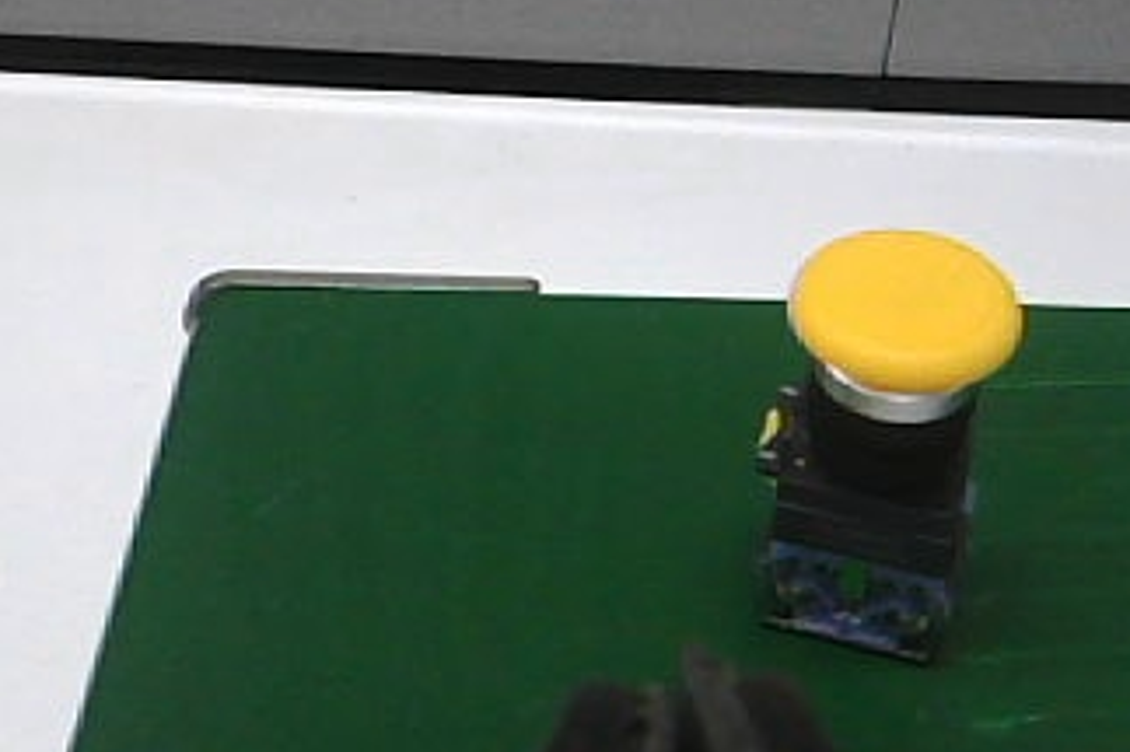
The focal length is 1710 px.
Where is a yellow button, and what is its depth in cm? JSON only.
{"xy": [900, 309], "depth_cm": 28.1}
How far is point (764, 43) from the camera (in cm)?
56.9
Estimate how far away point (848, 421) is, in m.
0.288
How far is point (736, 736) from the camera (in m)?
0.107
